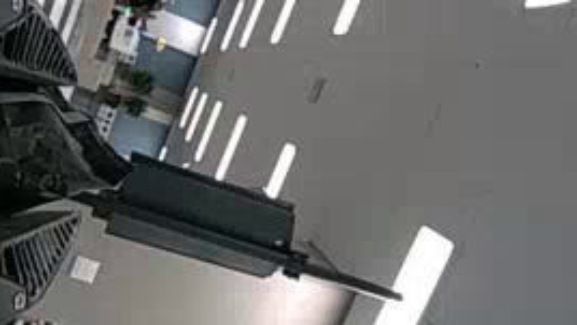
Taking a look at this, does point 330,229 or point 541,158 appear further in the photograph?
point 330,229

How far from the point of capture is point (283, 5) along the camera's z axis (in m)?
6.44

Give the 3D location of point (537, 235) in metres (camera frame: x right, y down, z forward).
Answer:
(0.930, 0.276, 1.898)

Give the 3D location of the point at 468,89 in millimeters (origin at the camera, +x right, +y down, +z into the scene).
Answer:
(916, -381, 2534)

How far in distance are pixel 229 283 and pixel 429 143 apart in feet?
4.38

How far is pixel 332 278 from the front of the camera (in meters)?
1.88

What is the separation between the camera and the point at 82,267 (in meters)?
2.25

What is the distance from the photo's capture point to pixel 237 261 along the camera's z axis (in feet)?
6.05

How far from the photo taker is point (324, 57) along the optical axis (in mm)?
4526

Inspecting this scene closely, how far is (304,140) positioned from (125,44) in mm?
5305

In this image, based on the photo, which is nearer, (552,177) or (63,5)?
(552,177)

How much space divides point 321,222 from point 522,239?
5.461 ft

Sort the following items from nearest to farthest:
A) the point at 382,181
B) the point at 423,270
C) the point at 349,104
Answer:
1. the point at 423,270
2. the point at 382,181
3. the point at 349,104

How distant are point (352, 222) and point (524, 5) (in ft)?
5.03

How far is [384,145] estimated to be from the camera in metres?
3.07

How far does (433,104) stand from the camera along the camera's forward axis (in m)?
2.75

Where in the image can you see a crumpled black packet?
(1, 149)

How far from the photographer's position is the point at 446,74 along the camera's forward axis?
273.2cm
